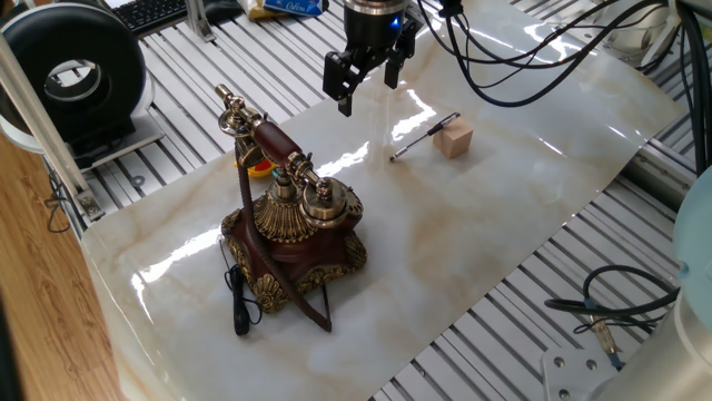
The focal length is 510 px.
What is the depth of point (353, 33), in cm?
63.0
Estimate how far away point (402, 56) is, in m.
0.725
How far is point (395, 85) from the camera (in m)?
0.752
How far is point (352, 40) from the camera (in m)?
0.638
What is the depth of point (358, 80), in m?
0.675
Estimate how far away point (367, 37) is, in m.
0.623
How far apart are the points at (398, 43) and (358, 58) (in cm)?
10.0
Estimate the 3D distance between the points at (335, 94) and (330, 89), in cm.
1.1
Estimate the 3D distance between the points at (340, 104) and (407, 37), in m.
0.128
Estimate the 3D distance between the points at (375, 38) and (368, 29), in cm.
1.4
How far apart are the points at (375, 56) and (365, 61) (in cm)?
1.5
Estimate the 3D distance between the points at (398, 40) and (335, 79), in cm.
13.2
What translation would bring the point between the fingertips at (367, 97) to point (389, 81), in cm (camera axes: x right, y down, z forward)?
3.3, -2.5, 1.3
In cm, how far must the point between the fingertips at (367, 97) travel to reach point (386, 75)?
4.6
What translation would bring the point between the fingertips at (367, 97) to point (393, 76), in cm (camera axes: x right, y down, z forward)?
3.7, -3.1, 0.0
